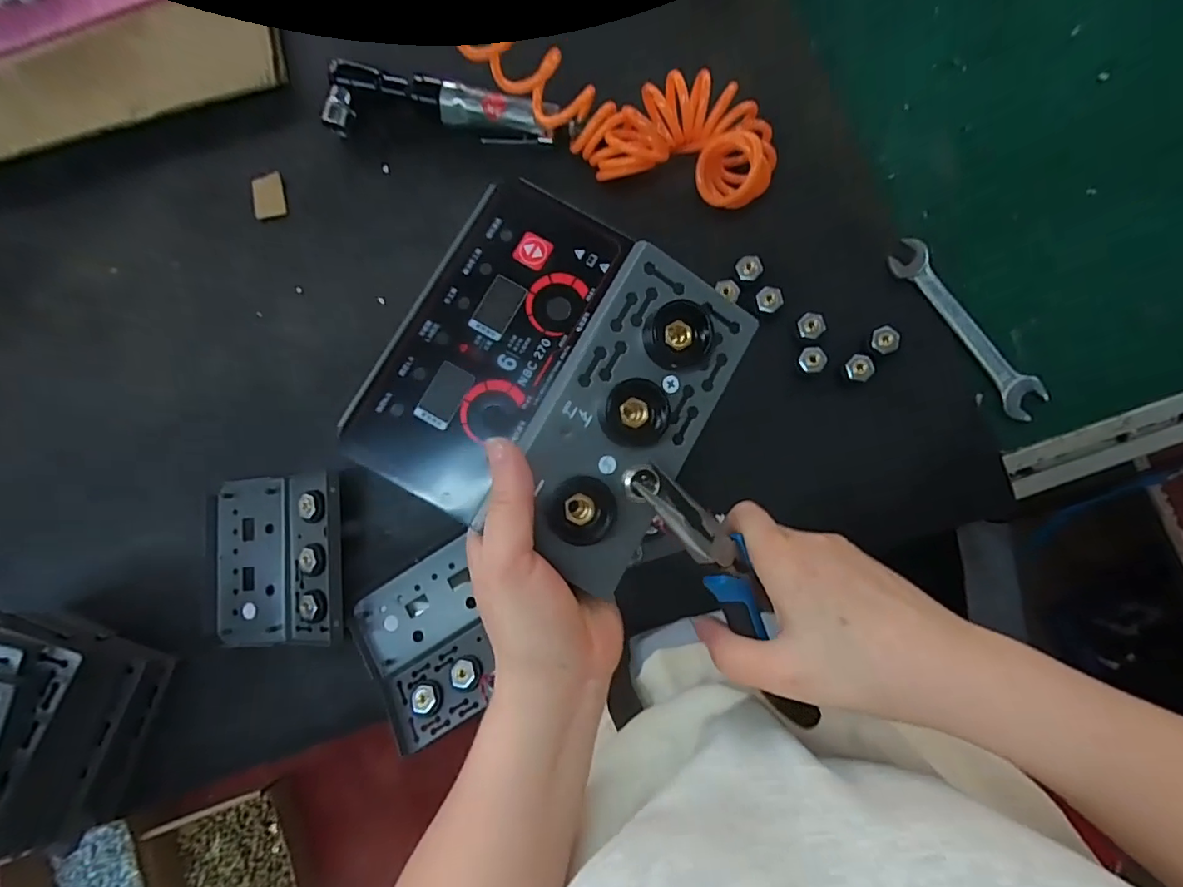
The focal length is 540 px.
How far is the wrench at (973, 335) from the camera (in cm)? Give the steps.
Opposite edges: (890, 255), (1031, 421)
Physical size parallel to the image plane ≈ 20.2 cm
Size in the image = √((1031 − 890)² + (421 − 255)²) = 218 px
Distance = focal length × physical size ÷ size in the image = 540 × 20.2 ÷ 218 = 50.0 cm
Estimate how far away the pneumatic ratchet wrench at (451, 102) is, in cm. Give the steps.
Opposite edges: (325, 97), (554, 136)
Physical size parallel to the image plane ≈ 23.8 cm
Size in the image = √((554 − 325)² + (136 − 97)²) = 232 px
Distance = focal length × physical size ÷ size in the image = 540 × 23.8 ÷ 232 = 55.4 cm
